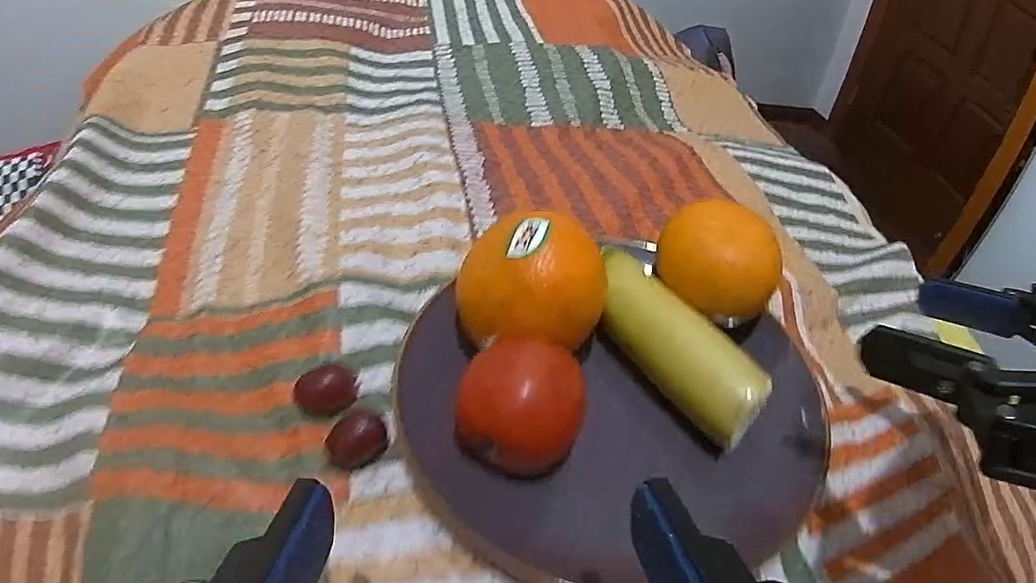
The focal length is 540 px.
[request] Looking at the red tomato at (519, 410), how wide is it?
[reply] Around 4.6 cm
[request] How far does the camera sit from the red tomato at (519, 410)?
[reply] Around 18.3 cm
[request] Not the pixel distance, the real one: how far is the red tomato at (519, 410) from the dark purple plate at (559, 528)?
[reply] Around 4.9 cm
